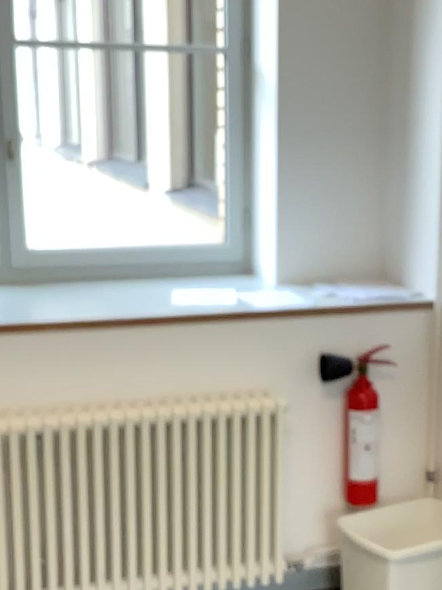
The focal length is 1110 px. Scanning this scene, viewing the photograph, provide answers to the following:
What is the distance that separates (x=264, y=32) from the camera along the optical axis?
3798mm

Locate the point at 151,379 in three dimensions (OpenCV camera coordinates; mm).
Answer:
(-207, 258, 3378)

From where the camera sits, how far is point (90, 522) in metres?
3.22

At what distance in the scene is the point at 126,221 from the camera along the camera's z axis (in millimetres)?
4103

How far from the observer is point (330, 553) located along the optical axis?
138 inches

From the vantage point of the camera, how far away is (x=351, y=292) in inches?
144

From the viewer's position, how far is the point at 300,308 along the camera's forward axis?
346cm

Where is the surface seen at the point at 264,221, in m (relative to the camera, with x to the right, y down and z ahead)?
(0.15, -0.26, 3.89)

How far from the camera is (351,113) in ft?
12.6

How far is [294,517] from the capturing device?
3401mm

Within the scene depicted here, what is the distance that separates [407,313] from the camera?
3532mm
